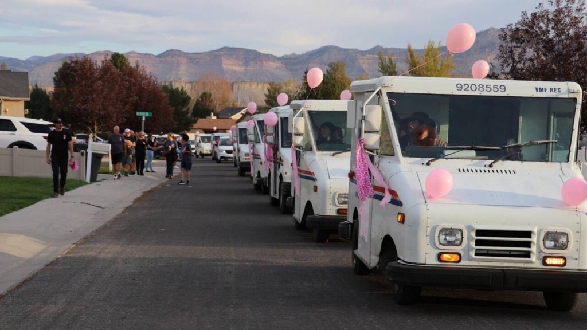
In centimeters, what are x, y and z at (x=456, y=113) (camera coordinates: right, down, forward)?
(175, -56, 871)

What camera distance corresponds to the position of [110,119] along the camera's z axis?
53.1 m

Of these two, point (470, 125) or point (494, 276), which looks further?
point (470, 125)

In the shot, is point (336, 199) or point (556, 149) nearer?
point (556, 149)

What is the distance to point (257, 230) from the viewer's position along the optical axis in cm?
1472

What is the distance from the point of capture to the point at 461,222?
7398mm

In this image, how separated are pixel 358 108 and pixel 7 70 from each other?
6518 cm

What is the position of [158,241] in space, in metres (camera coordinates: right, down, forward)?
(-2.19, 1.24, 13.10)

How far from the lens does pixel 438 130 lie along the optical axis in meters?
8.64

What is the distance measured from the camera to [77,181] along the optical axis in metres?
24.5

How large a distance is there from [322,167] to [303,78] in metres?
58.6

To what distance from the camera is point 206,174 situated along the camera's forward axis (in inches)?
1414

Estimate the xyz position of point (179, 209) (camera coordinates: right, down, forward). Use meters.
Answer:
(-2.63, 1.04, 18.69)

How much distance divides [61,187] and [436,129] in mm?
13022

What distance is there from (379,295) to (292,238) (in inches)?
197

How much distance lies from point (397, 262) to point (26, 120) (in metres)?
24.1

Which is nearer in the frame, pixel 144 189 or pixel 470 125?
pixel 470 125

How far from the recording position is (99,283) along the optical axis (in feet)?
30.3

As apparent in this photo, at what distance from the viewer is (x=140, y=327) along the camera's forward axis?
7133 millimetres

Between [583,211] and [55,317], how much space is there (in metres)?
5.02

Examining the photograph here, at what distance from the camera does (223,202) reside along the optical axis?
20.8 metres

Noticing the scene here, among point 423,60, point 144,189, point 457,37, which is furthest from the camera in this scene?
point 423,60

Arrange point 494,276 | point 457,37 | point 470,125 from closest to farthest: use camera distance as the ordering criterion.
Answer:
1. point 494,276
2. point 470,125
3. point 457,37
